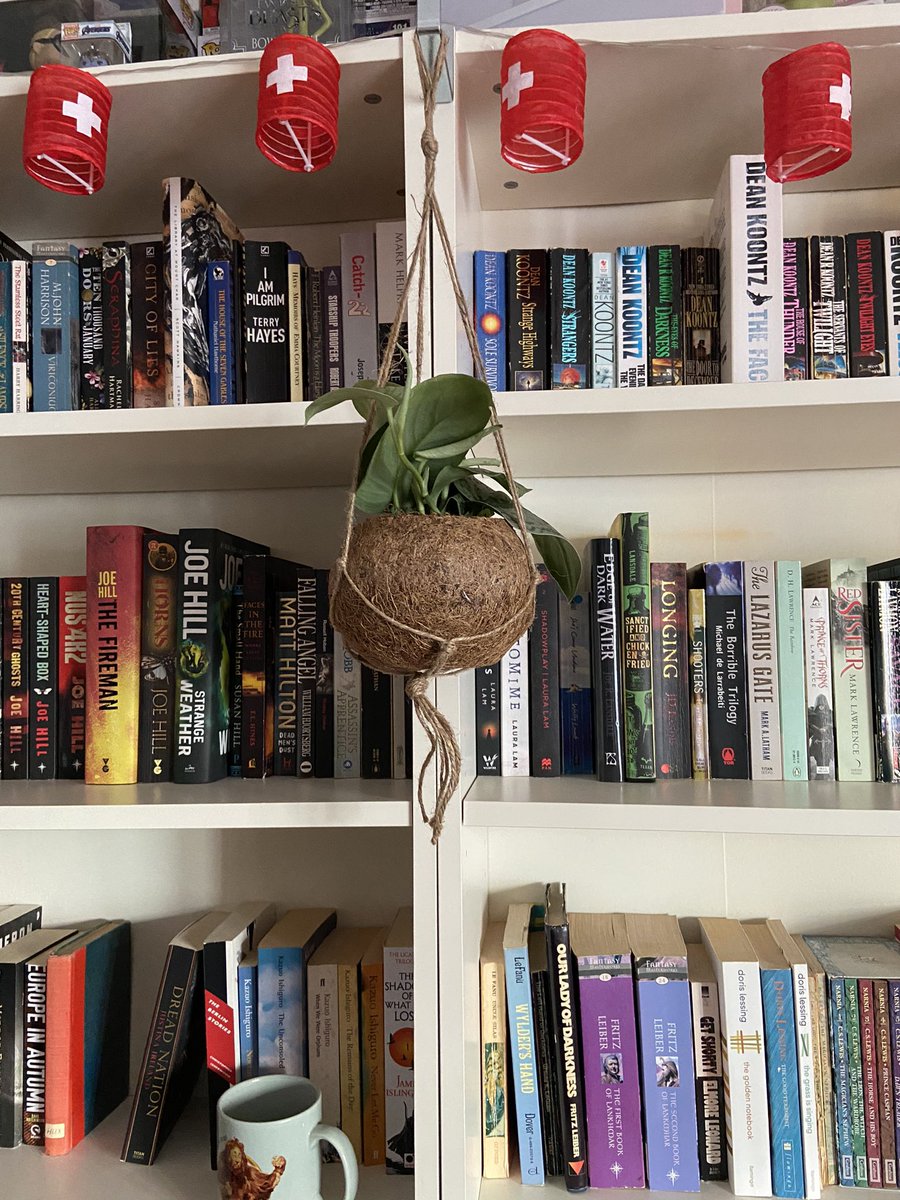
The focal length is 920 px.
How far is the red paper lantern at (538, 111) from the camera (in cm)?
71.7
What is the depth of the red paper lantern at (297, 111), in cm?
73.9
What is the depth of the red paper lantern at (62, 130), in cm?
77.1
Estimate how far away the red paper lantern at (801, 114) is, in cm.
71.2
